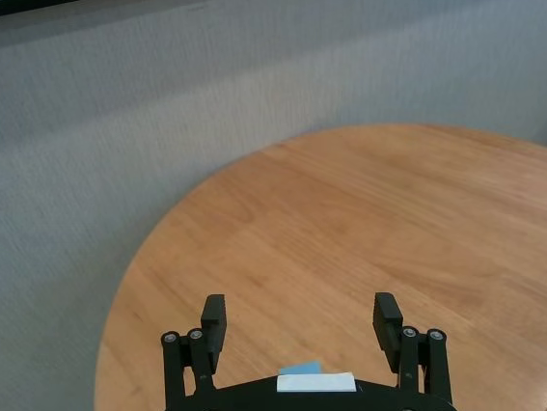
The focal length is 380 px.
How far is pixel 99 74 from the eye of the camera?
0.40 meters

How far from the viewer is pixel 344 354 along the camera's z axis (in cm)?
30.9

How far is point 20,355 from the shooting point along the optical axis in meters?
0.53

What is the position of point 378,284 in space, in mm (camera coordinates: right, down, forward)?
(100, 75, 358)

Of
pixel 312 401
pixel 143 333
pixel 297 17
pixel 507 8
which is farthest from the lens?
pixel 507 8

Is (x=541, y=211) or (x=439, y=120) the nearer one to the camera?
(x=541, y=211)

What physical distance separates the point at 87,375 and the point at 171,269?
357mm

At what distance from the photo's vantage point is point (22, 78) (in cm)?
36.4

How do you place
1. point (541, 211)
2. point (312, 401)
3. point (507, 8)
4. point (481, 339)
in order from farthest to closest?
point (507, 8)
point (541, 211)
point (481, 339)
point (312, 401)

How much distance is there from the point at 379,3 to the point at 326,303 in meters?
0.43

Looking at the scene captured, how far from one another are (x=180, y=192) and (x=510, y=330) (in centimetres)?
41.1

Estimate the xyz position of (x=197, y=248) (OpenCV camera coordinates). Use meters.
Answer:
(-0.085, 0.048, 0.421)

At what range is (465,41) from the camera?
2.198 feet

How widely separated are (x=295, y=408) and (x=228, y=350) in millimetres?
237

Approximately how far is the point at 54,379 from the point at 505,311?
0.63m

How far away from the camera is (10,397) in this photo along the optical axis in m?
0.56

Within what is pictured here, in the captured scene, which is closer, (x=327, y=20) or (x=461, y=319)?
(x=461, y=319)

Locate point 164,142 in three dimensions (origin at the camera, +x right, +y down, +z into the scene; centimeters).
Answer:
(-13.8, -8.0, 47.8)

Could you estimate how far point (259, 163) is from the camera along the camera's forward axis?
0.54m

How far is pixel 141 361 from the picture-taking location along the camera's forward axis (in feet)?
1.06

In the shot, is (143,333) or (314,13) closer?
(143,333)

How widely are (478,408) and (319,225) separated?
0.22m

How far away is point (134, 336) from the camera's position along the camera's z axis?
34.4cm
